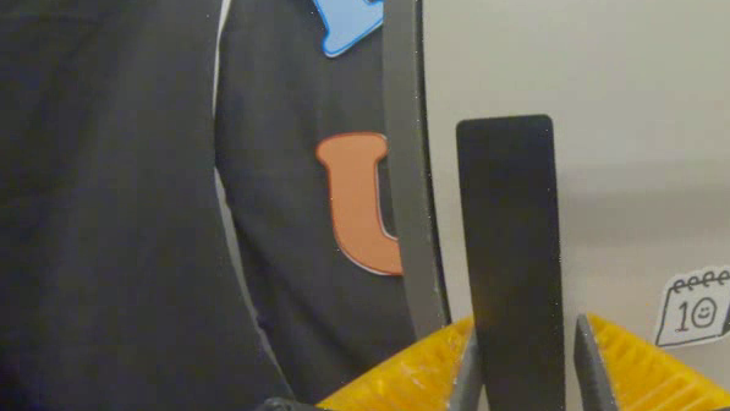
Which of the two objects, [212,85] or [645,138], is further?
[212,85]

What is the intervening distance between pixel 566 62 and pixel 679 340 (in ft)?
0.47

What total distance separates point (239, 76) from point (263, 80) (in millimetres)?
127

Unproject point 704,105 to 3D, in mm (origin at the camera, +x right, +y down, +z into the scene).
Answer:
(122, -43, 104)

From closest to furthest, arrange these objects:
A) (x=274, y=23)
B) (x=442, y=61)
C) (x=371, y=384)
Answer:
(x=371, y=384)
(x=442, y=61)
(x=274, y=23)

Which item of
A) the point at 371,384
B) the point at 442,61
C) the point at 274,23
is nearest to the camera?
the point at 371,384

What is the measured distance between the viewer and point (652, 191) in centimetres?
12.0

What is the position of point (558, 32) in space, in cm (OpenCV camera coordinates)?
(6.9, -7.7, 12.7)

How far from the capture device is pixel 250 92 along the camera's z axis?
1049 mm

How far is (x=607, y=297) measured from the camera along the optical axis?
0.14 metres

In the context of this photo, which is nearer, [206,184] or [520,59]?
[520,59]

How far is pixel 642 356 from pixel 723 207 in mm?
78

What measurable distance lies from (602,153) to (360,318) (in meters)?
0.88

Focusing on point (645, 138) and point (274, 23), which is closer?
point (645, 138)

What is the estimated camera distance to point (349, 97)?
0.86 metres

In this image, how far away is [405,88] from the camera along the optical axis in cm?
15.9

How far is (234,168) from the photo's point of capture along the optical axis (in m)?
1.14

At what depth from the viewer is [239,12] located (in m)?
1.08

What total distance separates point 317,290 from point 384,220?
310 millimetres

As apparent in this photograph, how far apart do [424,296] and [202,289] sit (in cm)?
108.5

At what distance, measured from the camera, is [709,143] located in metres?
0.11

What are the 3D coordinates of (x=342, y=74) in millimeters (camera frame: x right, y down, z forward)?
(-66, -328, 861)

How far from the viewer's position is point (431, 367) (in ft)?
0.36
